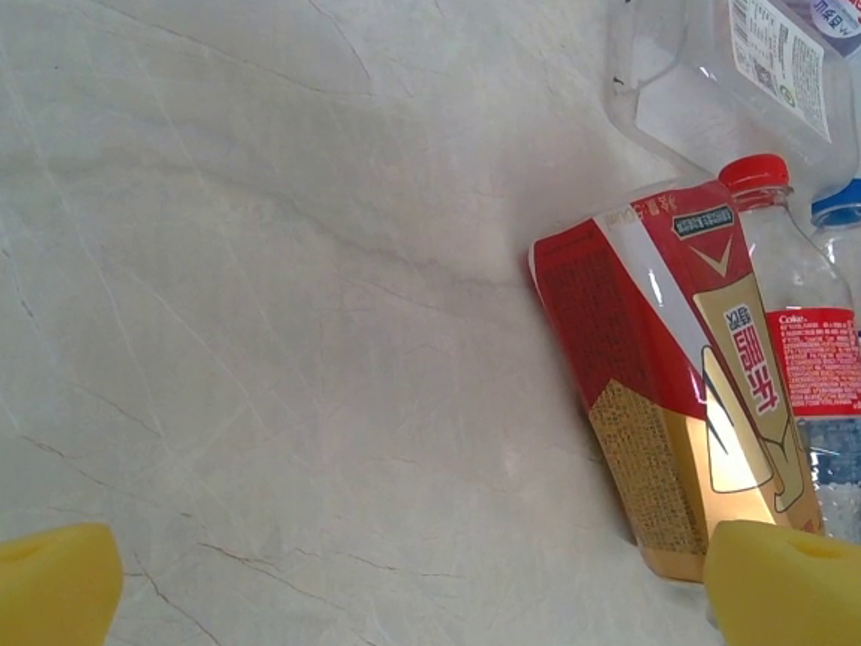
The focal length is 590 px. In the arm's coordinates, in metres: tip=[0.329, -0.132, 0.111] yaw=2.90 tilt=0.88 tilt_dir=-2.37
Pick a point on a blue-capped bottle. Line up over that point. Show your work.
Blue-capped bottle: at (852, 237)
Spot straight below the gripper: (237, 525)
Offset right in the picture ~ 0.323 m
Offset up in the picture ~ 0.144 m
Picture right, in the arm's axes = (cos(yaw), sin(yaw)) = (cos(2.90), sin(2.90)) = (-0.971, 0.239)
Picture up, in the arm's axes = (-sin(yaw), cos(yaw)) = (-0.239, -0.971)
Move = offset right * picture right + offset up * picture up = 0.323 * (-0.971, 0.239) + 0.144 * (-0.239, -0.971) = (-0.348, -0.063) m
New position = tip + move = (0.329, -0.132) + (-0.348, -0.063) = (-0.019, -0.195) m
Distance to move = sqrt((-0.348)**2 + (-0.063)**2) = 0.354 m
Lined up before moving (within 0.02 m)? 0.354 >= 0.02, so no
